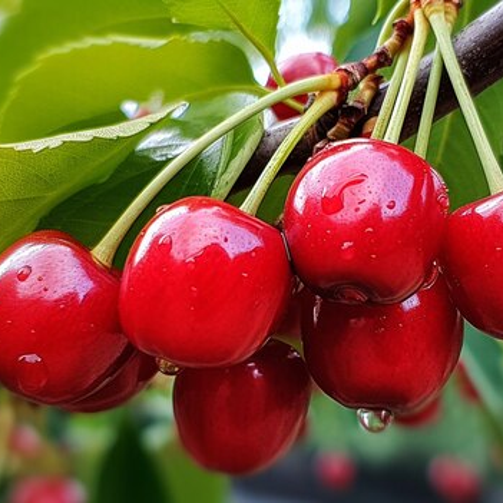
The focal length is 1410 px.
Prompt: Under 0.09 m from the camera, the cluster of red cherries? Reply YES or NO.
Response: NO.

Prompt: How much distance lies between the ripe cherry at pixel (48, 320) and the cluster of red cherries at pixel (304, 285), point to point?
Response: 0.037 m.

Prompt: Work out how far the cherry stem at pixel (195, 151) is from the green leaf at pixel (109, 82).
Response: 0.038 m.

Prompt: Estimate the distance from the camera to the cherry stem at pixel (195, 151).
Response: 0.209 m.

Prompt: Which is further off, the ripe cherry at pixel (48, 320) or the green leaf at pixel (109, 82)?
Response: The green leaf.

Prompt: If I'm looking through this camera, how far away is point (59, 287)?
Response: 0.194 m.

